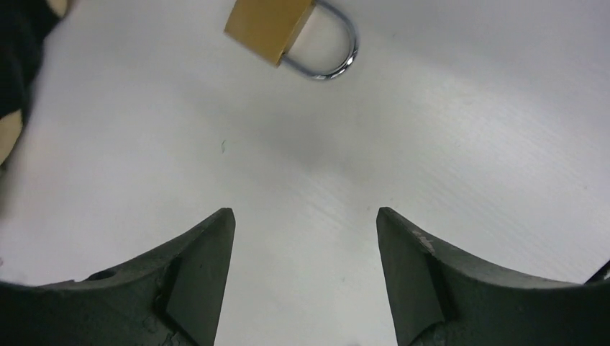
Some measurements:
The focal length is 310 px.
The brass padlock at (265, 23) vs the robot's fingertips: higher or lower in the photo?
Higher.

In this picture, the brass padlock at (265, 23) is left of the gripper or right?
Left.

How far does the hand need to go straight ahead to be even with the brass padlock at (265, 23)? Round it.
Approx. 15 centimetres.

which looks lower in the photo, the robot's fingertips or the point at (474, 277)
The point at (474, 277).

